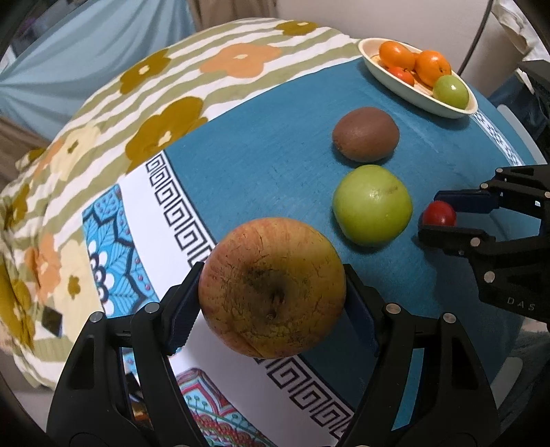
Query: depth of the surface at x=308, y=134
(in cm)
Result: 19.0
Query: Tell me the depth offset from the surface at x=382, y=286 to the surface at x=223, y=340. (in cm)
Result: -5.2
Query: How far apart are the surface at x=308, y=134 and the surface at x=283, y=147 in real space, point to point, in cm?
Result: 2.8
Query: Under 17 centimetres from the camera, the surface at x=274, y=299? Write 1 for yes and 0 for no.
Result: 1
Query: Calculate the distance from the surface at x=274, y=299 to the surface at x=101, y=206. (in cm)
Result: 21.5
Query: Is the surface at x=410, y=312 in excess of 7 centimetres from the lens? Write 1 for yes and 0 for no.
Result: 1
